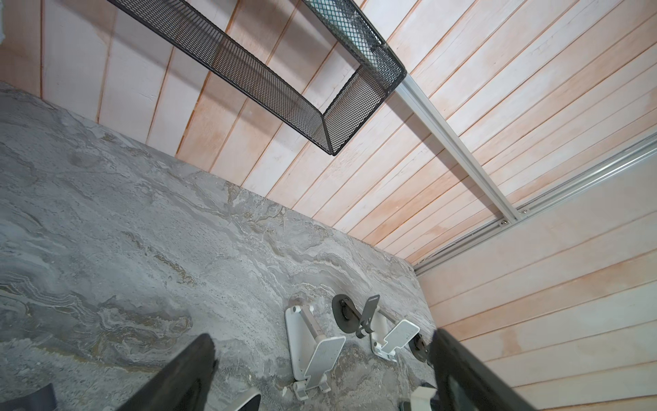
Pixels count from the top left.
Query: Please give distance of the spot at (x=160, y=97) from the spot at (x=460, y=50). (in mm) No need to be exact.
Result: About 525 mm
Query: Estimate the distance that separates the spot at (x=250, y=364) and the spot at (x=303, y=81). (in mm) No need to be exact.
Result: About 442 mm
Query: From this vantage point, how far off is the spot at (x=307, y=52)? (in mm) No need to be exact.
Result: About 375 mm
